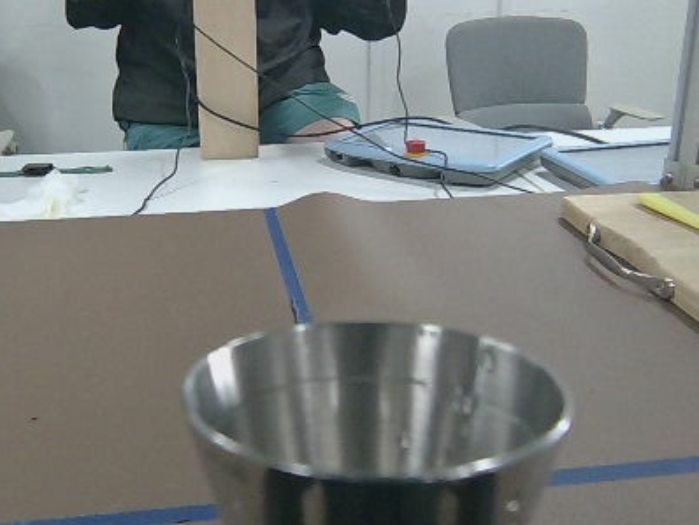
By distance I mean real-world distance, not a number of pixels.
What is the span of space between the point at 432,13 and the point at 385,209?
2.042 meters

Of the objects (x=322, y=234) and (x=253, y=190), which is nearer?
(x=322, y=234)

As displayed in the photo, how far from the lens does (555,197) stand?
744mm

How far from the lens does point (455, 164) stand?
1.143 m

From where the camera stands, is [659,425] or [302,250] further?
[302,250]

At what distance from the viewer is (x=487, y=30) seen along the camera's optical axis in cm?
226.8

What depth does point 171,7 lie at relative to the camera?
59.87 inches

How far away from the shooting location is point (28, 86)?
2.385 meters

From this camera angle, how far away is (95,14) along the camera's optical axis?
1.528 meters

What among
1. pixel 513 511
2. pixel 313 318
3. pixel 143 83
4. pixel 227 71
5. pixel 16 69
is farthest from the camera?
pixel 16 69

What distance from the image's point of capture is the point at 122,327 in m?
0.491

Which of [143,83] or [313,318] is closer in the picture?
[313,318]

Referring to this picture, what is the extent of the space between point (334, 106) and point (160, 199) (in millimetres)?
562

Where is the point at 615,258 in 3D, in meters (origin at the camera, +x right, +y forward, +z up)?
(0.186, 0.590, 0.003)

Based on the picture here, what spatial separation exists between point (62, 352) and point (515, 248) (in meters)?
0.334

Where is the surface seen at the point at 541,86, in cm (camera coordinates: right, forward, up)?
(55.3, 237.1, 50.7)

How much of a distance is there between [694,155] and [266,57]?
97.4 cm

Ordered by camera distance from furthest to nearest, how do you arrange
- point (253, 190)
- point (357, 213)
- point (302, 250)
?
1. point (253, 190)
2. point (357, 213)
3. point (302, 250)

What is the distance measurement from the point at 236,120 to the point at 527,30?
130.1 centimetres

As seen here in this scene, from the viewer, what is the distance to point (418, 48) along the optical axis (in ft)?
8.607

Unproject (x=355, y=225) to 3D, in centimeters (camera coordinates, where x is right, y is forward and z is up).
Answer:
(0.5, 66.9, 3.0)

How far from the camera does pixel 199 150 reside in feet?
4.443

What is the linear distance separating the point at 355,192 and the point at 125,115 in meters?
0.695
